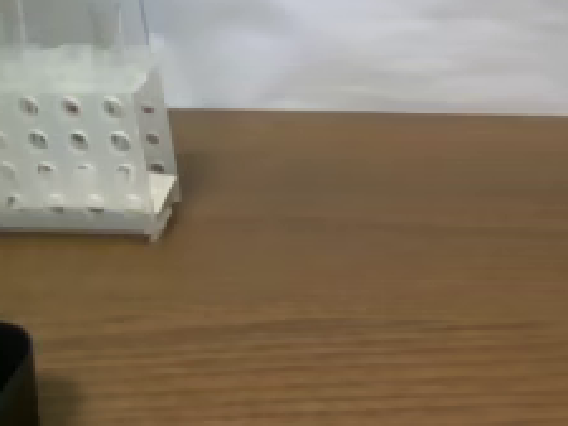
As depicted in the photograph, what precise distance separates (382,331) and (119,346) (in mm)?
123

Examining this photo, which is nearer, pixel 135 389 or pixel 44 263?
pixel 135 389

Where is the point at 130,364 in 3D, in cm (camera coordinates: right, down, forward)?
(-6.8, 7.0, 39.4)

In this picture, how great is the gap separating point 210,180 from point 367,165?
101 millimetres

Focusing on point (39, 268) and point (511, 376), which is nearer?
point (511, 376)

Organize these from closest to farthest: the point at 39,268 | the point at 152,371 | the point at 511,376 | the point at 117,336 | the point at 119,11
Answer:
the point at 511,376 < the point at 152,371 < the point at 117,336 < the point at 39,268 < the point at 119,11

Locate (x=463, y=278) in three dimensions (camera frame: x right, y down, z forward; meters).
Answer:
(0.096, 0.035, 0.430)

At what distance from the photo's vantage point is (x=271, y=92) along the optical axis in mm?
636

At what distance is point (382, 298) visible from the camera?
1.382 feet

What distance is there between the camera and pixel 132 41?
0.638 m

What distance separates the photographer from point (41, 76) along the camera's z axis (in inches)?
18.34

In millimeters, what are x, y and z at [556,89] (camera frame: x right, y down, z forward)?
(201, -92, 591)

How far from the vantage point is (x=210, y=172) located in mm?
558

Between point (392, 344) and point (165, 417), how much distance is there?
0.107 meters

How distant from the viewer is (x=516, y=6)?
569 mm

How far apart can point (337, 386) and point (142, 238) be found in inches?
6.80

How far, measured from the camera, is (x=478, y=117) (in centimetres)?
60.7

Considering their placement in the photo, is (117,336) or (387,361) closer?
(387,361)

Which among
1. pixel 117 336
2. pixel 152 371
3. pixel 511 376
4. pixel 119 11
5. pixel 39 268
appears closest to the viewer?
pixel 511 376

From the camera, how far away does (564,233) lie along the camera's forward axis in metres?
0.459

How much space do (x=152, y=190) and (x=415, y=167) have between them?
170 mm

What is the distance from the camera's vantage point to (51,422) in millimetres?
365

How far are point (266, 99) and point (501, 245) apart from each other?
250mm
